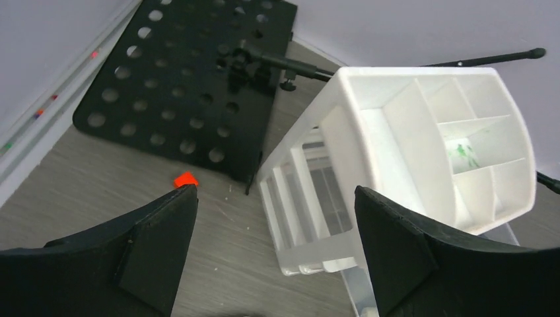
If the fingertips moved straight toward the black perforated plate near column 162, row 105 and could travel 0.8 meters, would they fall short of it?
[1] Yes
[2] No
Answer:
[2] No
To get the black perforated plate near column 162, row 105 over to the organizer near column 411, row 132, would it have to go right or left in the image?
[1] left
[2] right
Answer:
[2] right
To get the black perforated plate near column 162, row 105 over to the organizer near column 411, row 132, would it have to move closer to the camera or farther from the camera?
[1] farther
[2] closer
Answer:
[2] closer
